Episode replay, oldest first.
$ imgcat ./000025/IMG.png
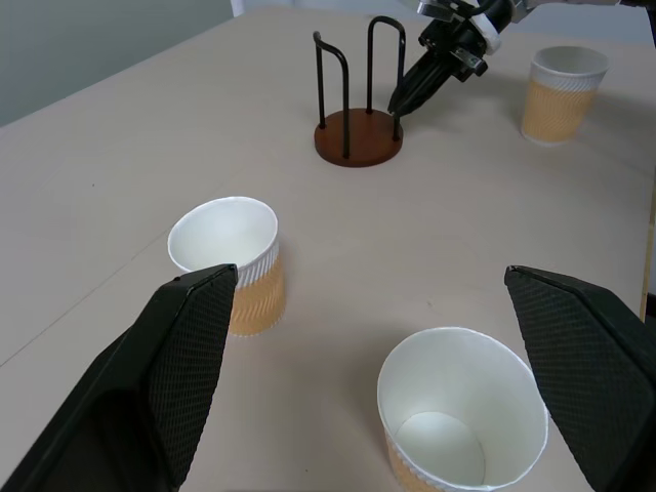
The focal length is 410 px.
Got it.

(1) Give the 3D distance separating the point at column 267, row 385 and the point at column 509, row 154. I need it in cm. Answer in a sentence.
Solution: Measured in 3D, the distance from the point at column 267, row 385 to the point at column 509, row 154 is 33.9 cm.
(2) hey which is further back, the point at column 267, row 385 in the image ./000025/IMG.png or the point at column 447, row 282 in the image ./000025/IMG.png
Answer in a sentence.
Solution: Checking the point at column 267, row 385 in the image ./000025/IMG.png against the point at column 447, row 282 in the image ./000025/IMG.png, the farther from the camera turns out to be the point at column 447, row 282 in the image ./000025/IMG.png.
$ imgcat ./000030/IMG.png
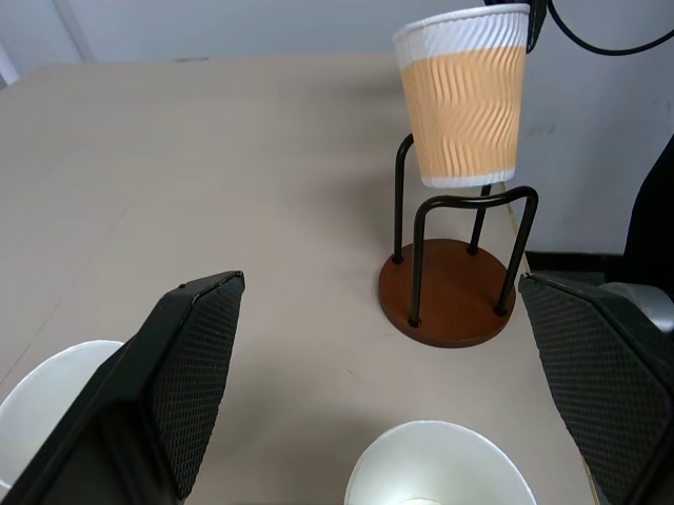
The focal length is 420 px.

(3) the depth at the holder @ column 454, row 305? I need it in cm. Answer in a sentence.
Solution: The distance from the camera to the holder @ column 454, row 305 is 30.2 cm.
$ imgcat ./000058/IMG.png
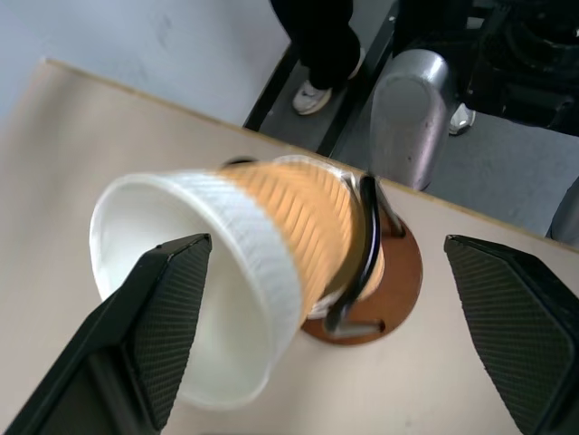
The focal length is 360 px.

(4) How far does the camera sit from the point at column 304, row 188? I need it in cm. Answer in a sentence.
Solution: The point at column 304, row 188 appears at a camera distance of 14.6 cm.
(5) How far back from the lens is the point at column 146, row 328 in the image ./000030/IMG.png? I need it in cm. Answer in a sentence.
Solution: The point at column 146, row 328 in the image ./000030/IMG.png has a depth from the camera of 6.9 cm.
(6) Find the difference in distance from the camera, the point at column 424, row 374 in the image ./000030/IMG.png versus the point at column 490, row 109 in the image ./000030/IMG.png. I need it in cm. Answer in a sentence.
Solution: From the viewpoint, the point at column 424, row 374 in the image ./000030/IMG.png is farther than the point at column 490, row 109 in the image ./000030/IMG.png by approximately 4.6 cm.
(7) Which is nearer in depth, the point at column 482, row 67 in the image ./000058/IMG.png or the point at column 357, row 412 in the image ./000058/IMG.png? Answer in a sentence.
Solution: Looking at the point at column 482, row 67 in the image ./000058/IMG.png and the point at column 357, row 412 in the image ./000058/IMG.png, the camera sits closer to the point at column 357, row 412 in the image ./000058/IMG.png.
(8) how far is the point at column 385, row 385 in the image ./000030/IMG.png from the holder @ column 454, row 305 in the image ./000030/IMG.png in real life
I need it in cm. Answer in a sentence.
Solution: A straight line from the holder @ column 454, row 305 in the image ./000030/IMG.png to the point at column 385, row 385 in the image ./000030/IMG.png would be 7.9 cm long.
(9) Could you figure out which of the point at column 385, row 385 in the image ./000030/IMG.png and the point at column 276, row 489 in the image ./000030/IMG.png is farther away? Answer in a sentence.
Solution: Of the point at column 385, row 385 in the image ./000030/IMG.png and the point at column 276, row 489 in the image ./000030/IMG.png, the one sitting further away is the point at column 385, row 385 in the image ./000030/IMG.png.
